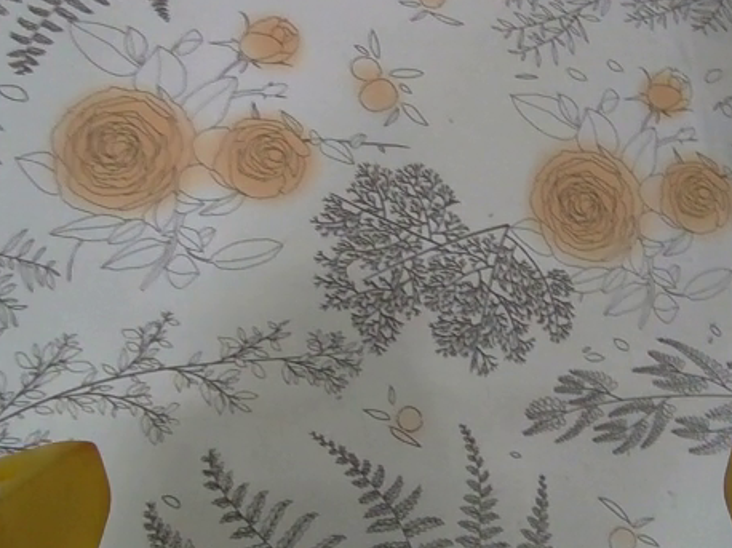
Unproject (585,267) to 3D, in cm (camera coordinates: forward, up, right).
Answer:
(19.8, 0.2, 7.1)

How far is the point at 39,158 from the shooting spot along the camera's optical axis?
185mm

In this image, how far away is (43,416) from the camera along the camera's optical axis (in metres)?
0.173

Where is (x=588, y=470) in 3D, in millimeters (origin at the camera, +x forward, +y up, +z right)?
(187, -59, 67)

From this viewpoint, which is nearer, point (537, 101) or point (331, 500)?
point (331, 500)

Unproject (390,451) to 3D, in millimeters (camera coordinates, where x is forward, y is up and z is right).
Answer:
(182, -51, 7)

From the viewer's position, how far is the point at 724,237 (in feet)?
0.677

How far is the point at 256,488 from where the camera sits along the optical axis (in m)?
0.176

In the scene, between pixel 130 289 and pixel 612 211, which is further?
pixel 612 211

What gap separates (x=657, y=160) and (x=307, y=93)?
0.122m

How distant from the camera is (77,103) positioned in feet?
0.620

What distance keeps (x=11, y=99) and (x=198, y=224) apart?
6.7 cm

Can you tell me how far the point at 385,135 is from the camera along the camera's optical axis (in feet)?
0.651

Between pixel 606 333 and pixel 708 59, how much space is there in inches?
4.44

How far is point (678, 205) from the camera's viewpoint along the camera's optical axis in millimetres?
206

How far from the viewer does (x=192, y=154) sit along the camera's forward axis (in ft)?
0.624

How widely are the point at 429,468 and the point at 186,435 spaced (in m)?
0.069

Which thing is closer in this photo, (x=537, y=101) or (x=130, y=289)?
(x=130, y=289)

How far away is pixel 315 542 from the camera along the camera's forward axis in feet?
0.575

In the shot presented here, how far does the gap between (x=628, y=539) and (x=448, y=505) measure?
5.6 centimetres

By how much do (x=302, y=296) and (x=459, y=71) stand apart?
0.092 m
